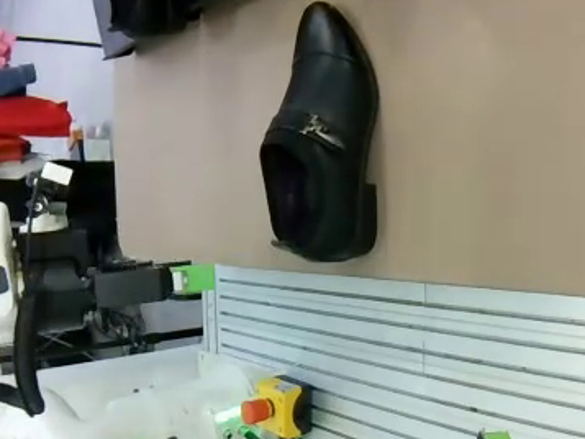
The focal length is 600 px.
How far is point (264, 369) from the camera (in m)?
0.998
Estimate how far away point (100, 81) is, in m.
3.366
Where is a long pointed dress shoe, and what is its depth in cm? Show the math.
Pixel: (318, 138)
Endpoints: (268, 131), (373, 132)
Apparent span = √((373 − 268)² + (132 − 131)²) = 105 px
Real span ≈ 10.1 cm
Depth = focal length × real span / apparent span = 600 × 10.1 / 105 = 57.7 cm
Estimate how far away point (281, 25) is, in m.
0.675
